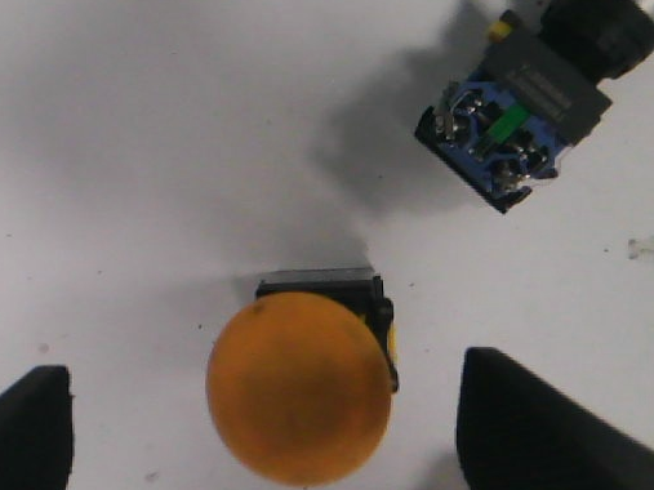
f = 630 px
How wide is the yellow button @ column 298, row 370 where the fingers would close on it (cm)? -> 3.9
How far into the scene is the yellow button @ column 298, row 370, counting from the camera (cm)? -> 12.9
